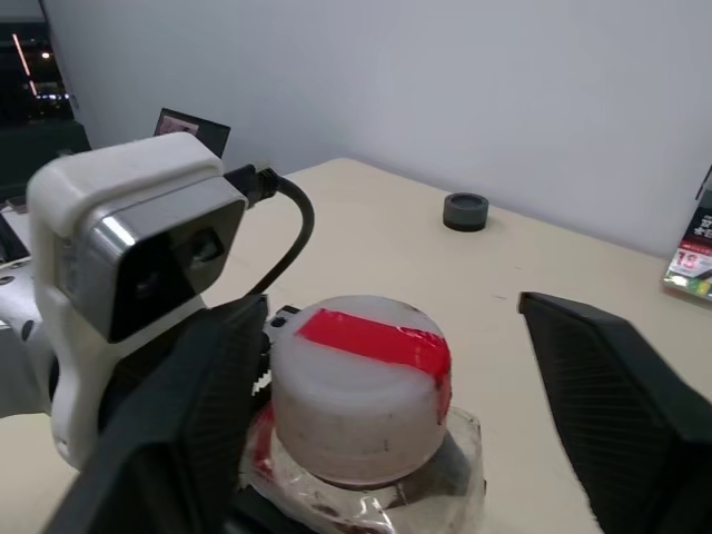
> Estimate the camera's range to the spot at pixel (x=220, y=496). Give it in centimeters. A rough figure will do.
7 centimeters
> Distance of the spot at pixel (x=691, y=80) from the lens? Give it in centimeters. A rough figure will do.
46 centimeters
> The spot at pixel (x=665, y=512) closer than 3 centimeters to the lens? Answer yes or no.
No
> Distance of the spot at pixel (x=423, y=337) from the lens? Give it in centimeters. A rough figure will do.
9 centimeters
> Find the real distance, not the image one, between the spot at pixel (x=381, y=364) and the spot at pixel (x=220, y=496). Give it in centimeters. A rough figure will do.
4 centimeters
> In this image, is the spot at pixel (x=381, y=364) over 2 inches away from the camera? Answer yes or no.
Yes
